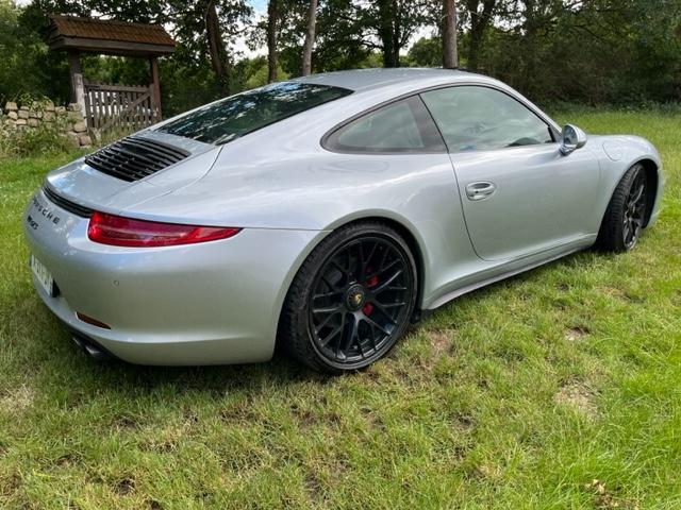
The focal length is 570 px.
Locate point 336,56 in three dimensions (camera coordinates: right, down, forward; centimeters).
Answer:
(-15, -773, 2217)

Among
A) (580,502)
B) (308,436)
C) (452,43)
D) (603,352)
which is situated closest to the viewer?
(580,502)

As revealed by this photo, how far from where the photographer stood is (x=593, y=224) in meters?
3.64

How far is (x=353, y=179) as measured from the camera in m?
2.41

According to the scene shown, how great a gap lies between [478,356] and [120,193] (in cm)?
172

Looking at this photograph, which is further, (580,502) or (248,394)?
(248,394)

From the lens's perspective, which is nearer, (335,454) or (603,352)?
(335,454)

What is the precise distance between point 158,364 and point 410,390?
103 centimetres

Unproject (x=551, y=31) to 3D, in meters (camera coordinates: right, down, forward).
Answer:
(6.72, -7.12, 18.11)

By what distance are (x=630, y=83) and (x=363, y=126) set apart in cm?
1908

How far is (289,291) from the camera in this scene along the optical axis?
225cm

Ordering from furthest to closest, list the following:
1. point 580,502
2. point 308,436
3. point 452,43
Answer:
point 452,43
point 308,436
point 580,502

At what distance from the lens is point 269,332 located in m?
2.24

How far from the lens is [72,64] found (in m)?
11.5

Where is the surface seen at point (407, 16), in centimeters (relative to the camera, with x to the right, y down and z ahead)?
(222, -797, 1898)

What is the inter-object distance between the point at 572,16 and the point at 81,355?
18748mm

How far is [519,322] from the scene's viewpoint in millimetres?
2992

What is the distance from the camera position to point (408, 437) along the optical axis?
2.09 meters

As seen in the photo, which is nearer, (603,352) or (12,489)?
(12,489)

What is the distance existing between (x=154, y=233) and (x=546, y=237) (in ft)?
7.44

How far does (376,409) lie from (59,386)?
1321mm

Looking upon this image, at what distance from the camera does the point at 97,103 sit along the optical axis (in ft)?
36.0

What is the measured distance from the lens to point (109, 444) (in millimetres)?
2041
